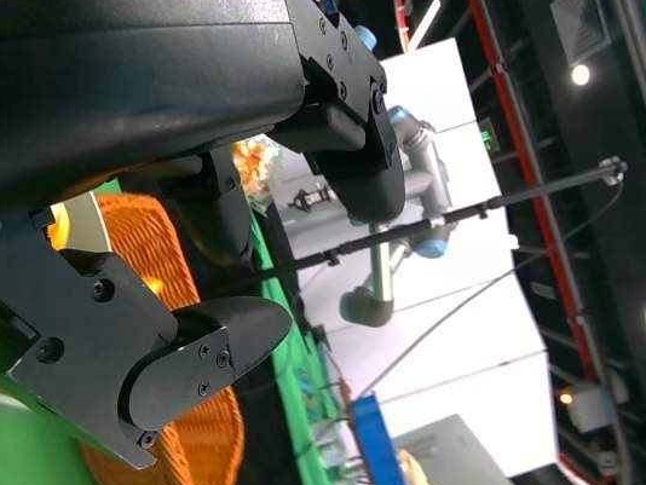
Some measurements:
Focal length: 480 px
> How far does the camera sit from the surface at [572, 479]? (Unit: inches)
approx. 202 in
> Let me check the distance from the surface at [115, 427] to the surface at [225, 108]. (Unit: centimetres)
approx. 7 cm
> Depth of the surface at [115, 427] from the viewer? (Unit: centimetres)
approx. 10 cm
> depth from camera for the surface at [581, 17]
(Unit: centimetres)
approx. 318 cm
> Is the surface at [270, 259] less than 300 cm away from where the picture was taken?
yes
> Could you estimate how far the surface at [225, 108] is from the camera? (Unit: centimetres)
approx. 9 cm
